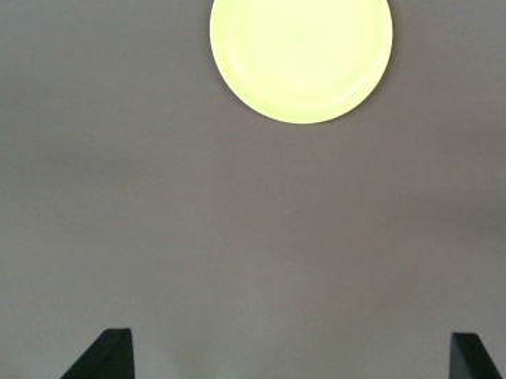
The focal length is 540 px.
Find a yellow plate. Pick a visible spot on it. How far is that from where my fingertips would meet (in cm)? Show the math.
Where the fingertips would meet: at (297, 346), depth ~ 16.4 cm
Yellow plate: at (299, 24), depth ~ 55.9 cm
Ahead = object depth - fingertip depth = 55.9 - 16.4 = 39.5 cm
Right of the fingertips ~ -2.4 cm
Down from the fingertips ~ -19.1 cm
Straight-line distance = sqrt(ahead**2 + right**2 + down**2) = sqrt(39.5**2 + (-2.4)**2 + (-19.1)**2) = 43.9 cm
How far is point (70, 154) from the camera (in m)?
0.612
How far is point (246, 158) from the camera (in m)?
0.611
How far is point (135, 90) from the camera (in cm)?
58.7
